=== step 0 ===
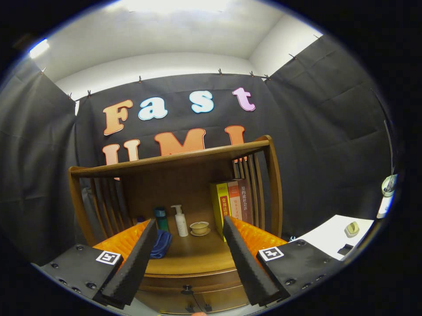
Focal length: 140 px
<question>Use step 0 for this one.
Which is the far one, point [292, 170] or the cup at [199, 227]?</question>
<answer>Point [292, 170]</answer>
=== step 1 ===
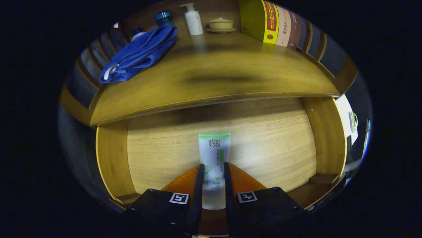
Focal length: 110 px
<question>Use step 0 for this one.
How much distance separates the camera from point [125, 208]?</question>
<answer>57.0 cm</answer>
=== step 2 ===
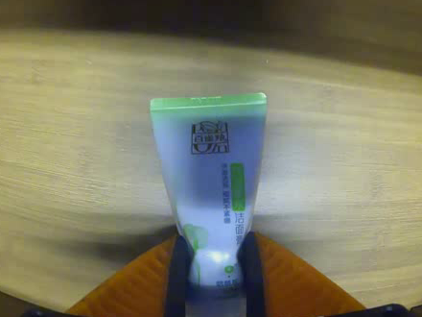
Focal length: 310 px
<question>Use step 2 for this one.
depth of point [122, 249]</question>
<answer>17.4 cm</answer>
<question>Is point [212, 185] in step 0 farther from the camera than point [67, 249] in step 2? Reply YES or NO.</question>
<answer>YES</answer>
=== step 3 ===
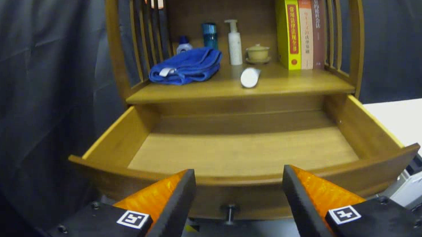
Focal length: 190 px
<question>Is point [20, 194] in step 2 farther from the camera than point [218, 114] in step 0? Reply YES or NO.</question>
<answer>NO</answer>
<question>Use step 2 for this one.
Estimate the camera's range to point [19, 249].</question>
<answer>17.1 cm</answer>
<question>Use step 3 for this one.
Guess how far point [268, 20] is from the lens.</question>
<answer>51.5 cm</answer>
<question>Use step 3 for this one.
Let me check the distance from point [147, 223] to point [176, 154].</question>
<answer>36.9 cm</answer>
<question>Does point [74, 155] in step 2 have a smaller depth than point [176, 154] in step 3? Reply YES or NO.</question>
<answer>YES</answer>
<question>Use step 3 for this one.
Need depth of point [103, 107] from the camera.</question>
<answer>93.0 cm</answer>
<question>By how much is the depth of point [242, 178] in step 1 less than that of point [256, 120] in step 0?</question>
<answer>110.6 cm</answer>
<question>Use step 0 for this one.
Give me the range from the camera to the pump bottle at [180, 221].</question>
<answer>59.7 cm</answer>
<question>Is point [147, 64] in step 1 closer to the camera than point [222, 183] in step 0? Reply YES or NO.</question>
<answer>YES</answer>
